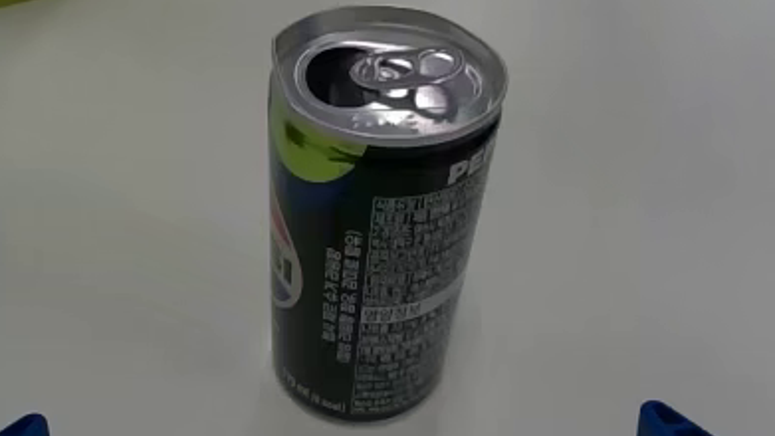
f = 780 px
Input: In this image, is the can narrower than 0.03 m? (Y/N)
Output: N
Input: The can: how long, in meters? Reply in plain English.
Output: I'd say 0.112 m.
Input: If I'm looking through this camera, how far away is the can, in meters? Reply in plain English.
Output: Roughly 0.154 m.
